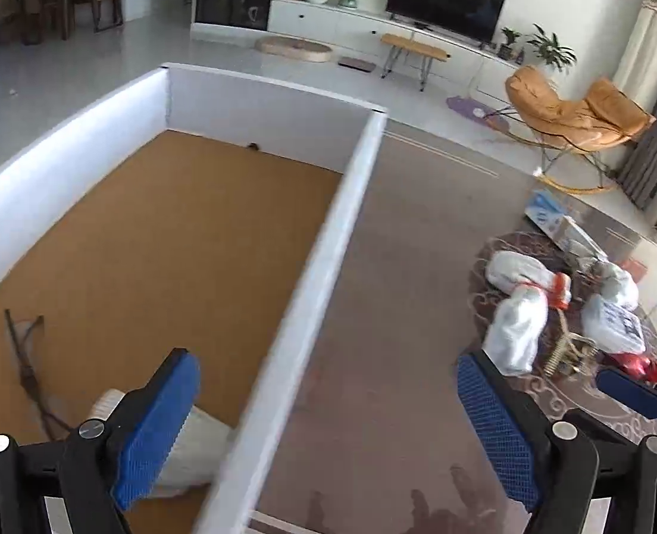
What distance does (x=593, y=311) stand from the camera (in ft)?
1.14

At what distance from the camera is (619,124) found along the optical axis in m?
1.50

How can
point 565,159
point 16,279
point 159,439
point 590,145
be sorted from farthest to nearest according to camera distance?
point 565,159 > point 590,145 > point 16,279 > point 159,439

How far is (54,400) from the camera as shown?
0.21 metres

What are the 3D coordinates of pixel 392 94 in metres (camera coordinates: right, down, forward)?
(0.423, -1.127, 2.186)

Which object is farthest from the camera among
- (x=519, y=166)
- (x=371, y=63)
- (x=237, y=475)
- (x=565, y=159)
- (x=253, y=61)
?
(x=371, y=63)

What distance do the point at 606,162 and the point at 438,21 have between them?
66.71 inches

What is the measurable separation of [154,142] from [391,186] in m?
0.33

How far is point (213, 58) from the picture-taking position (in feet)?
7.38

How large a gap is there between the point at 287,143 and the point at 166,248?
0.695ft

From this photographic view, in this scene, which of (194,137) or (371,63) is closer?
(194,137)

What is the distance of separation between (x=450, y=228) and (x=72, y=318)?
0.42m

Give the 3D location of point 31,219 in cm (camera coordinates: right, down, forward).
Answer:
(-30.6, -4.5, 28.3)

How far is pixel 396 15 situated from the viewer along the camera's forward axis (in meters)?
2.36

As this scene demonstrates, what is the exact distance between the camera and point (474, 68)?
7.488ft

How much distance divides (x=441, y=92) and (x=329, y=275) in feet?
8.85

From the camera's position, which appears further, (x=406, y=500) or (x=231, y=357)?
(x=231, y=357)

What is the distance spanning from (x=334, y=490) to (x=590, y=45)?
10.621 feet

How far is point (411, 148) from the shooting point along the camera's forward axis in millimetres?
558

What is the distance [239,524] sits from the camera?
12.0 centimetres

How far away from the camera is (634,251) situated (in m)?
0.52

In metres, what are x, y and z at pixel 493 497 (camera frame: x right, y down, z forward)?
(0.126, 0.178, 0.220)

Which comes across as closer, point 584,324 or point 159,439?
point 159,439
